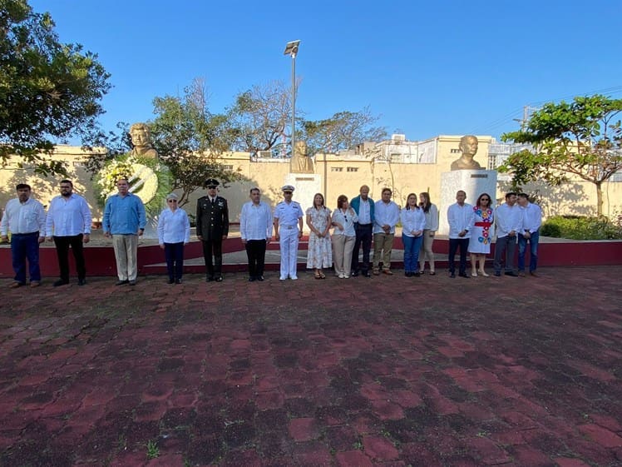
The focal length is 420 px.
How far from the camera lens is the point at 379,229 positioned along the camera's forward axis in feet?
23.7

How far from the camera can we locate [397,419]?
2654 mm

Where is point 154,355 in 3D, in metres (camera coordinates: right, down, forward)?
(-1.37, 1.06, 3.67)

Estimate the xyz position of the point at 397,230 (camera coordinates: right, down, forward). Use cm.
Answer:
(279, -11, 1346)

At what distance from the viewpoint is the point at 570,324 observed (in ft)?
15.3

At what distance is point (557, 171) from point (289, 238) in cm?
902

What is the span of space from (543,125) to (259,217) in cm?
852

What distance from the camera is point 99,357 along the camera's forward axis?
3614 mm

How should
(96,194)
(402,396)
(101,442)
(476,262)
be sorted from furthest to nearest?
(96,194) → (476,262) → (402,396) → (101,442)

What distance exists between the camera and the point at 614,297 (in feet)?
19.5

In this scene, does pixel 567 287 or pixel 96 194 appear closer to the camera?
pixel 567 287

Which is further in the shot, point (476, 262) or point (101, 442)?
point (476, 262)

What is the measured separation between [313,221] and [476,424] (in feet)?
15.3

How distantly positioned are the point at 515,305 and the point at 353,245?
266 cm

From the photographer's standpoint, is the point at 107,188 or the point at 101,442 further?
the point at 107,188

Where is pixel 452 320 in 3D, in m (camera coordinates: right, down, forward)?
(1.60, 0.98, 4.75)

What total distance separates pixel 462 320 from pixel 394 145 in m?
23.4

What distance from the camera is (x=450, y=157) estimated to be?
19.7m

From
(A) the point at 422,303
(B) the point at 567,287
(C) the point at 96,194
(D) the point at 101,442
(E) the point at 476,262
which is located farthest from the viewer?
(C) the point at 96,194

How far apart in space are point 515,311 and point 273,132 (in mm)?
22201

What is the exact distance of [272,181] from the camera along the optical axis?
17.8 metres

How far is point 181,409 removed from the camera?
2741 millimetres

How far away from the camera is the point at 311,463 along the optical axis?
2.23 meters
